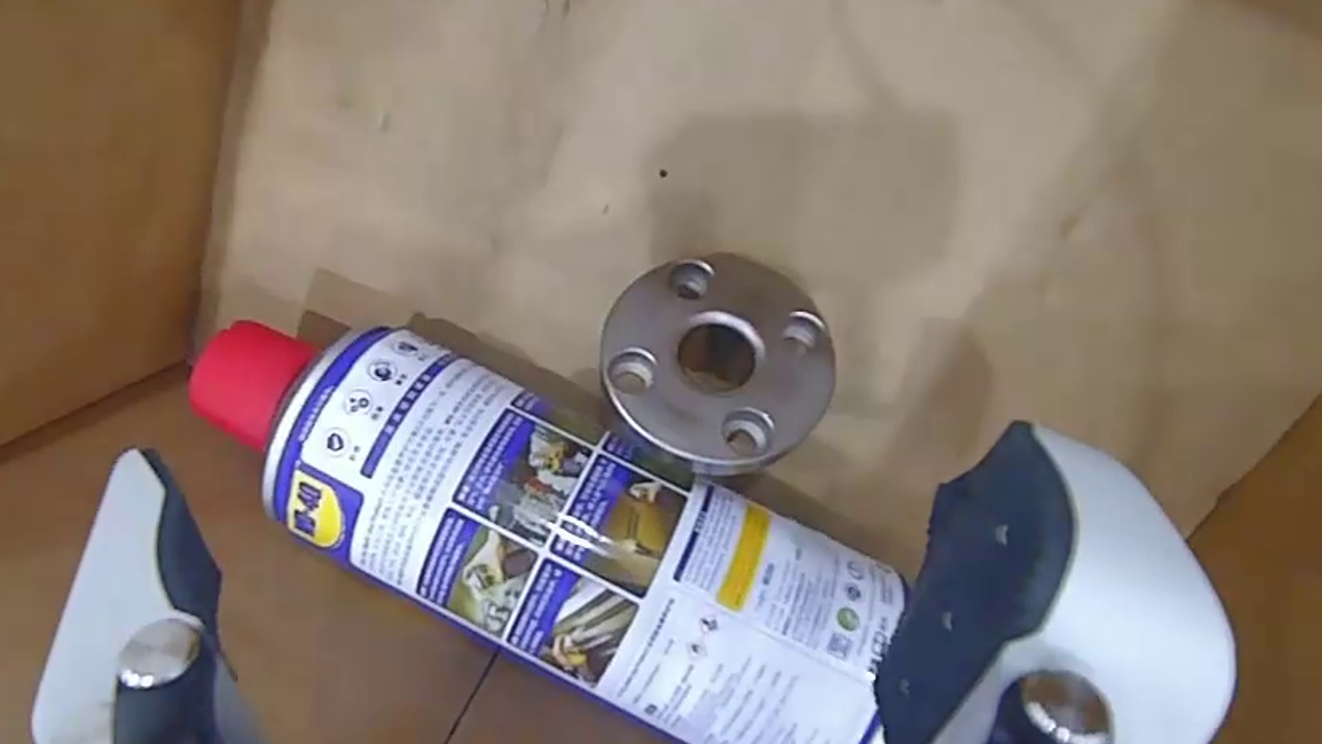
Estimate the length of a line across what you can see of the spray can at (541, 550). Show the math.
Actual size ≈ 5.9 cm
Edges: (494, 643), (605, 427)
Size in the image = sqrt((605 - 494)^2 + (643 - 427)^2) = 243 px
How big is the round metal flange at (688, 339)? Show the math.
Actual size ≈ 5.5 cm
Edges: (622, 292), (812, 427)
Size in the image = sqrt((812 - 622)^2 + (427 - 292)^2) = 233 px
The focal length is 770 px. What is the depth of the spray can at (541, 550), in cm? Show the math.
Distance = focal length * actual size / size in the image = 770 * 5.9 / 243 = 18.7 cm
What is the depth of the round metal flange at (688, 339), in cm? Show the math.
Distance = focal length * actual size / size in the image = 770 * 5.5 / 233 = 18.2 cm
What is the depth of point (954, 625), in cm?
8.8
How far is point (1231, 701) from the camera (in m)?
0.151
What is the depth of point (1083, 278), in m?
0.173
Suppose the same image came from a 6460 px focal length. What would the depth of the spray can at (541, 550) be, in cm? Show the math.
Distance = focal length * actual size / size in the image = 6460 * 5.9 / 243 = 156.8 cm
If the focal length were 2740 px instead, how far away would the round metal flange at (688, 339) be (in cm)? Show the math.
Distance = focal length * actual size / size in the image = 2740 * 5.5 / 233 = 64.7 cm
